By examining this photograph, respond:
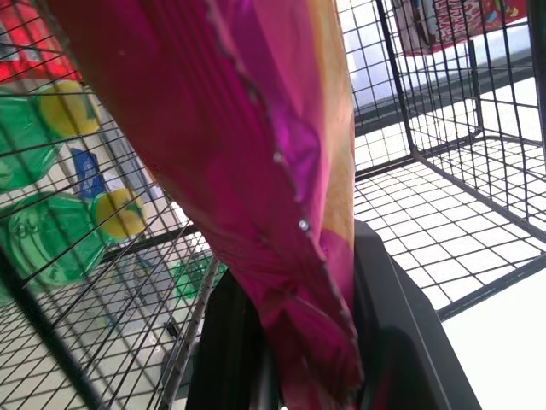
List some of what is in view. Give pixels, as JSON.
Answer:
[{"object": "bag", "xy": [257, 171]}]

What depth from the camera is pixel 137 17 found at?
0.140 ft

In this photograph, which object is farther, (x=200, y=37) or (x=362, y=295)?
(x=362, y=295)

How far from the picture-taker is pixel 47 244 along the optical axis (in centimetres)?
21.5

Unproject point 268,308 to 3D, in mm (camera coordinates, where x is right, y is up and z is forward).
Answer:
(0, -19, 61)

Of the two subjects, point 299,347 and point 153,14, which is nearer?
point 153,14

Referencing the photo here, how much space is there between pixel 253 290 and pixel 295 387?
2.3cm

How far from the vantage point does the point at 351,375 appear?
6.1 cm

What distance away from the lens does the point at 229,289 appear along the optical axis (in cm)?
6.9

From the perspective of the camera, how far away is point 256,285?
2.38 inches

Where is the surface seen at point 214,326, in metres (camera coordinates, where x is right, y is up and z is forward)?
(-0.010, -0.023, 0.063)

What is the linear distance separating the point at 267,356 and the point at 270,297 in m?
0.01

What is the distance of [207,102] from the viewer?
1.85 inches

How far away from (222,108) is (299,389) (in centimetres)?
5.5

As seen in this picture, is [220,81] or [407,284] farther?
[407,284]

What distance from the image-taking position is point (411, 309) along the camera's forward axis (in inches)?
2.46

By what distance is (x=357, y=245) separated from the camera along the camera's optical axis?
7.1 cm
